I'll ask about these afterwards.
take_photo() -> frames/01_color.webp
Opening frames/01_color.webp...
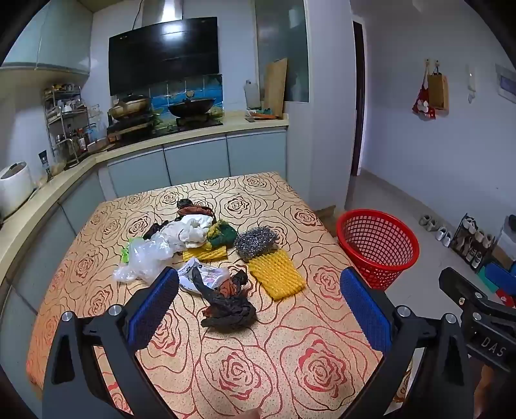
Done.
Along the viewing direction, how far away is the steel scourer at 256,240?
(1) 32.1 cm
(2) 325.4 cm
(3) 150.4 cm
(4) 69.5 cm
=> (1)
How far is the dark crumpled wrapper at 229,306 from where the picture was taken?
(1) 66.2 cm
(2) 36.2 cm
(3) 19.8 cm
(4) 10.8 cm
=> (3)
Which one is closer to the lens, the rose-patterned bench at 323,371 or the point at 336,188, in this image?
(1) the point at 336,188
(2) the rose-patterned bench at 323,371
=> (2)
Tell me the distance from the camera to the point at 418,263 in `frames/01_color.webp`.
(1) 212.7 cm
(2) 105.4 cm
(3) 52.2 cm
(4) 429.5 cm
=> (2)
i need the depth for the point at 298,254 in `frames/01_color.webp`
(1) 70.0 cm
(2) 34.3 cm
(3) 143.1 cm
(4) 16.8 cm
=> (2)
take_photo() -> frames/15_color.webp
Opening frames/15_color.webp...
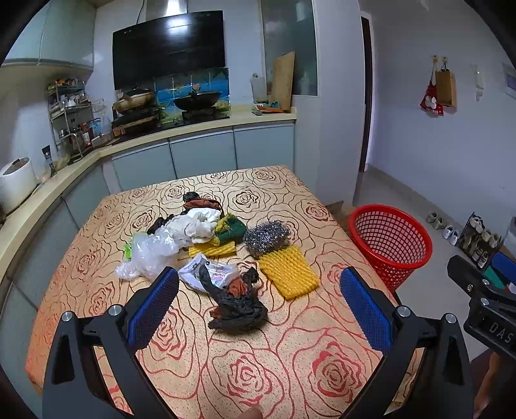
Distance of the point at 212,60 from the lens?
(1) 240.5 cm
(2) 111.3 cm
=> (2)
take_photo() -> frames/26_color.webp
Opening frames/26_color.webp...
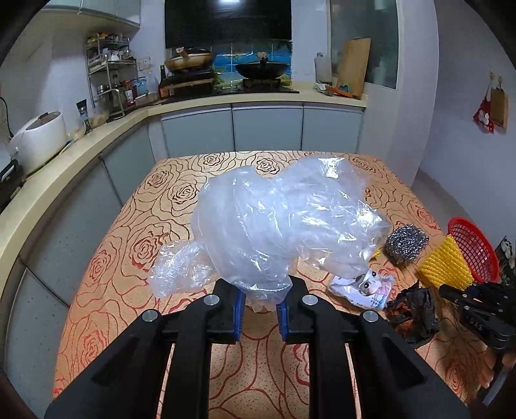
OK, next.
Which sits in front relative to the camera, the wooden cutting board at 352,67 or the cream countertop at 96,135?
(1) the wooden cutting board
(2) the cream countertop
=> (2)
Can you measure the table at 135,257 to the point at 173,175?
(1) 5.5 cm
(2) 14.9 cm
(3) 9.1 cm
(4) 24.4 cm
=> (4)
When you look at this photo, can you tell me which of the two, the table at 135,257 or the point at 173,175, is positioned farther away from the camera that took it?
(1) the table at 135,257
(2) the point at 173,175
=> (2)
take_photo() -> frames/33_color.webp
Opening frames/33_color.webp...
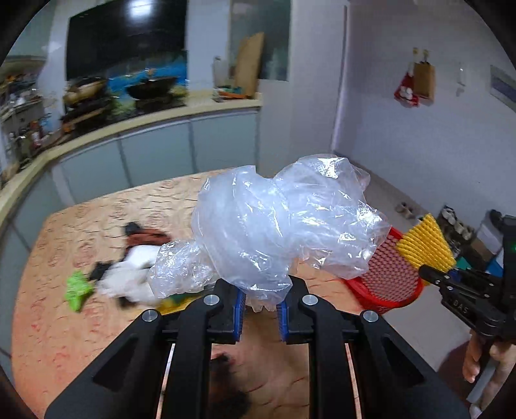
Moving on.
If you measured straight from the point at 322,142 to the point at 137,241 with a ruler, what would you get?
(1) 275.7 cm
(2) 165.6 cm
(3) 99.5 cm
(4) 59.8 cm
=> (3)
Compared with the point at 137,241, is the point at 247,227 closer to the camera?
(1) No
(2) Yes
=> (2)
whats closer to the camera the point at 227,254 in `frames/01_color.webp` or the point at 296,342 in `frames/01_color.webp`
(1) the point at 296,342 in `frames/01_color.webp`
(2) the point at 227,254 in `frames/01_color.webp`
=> (1)
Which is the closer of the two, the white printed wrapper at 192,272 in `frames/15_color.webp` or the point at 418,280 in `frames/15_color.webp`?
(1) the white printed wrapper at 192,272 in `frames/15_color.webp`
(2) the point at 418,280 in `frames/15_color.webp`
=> (1)
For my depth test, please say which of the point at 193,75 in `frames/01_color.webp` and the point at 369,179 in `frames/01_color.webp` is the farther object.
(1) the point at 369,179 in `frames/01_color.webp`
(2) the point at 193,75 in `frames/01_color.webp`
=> (1)
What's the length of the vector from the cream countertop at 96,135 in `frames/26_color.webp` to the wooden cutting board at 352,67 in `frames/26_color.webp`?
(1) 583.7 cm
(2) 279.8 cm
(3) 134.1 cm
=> (3)
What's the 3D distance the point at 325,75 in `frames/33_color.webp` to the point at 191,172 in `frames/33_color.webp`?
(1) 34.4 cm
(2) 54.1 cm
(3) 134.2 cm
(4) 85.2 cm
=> (4)
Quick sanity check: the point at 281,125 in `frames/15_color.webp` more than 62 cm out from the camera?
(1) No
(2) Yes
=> (2)
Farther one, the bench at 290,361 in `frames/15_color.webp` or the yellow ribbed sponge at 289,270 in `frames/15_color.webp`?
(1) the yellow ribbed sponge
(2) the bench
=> (1)
